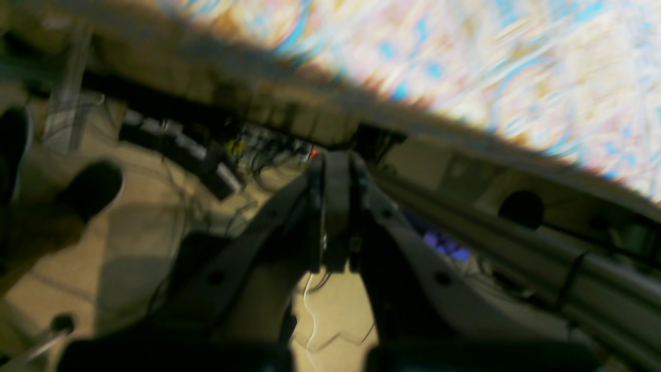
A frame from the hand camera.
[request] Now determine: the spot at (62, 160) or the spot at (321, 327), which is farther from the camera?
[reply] It's the spot at (321, 327).
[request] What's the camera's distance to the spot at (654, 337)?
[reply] 21.5 cm or so.
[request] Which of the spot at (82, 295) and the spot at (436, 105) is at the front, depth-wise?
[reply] Should be the spot at (436, 105).
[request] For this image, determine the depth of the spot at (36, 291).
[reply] I'd estimate 81.4 cm.
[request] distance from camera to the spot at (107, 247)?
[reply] Roughly 85.4 cm from the viewpoint.
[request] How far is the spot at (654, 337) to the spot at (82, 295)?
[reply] Around 123.5 cm.
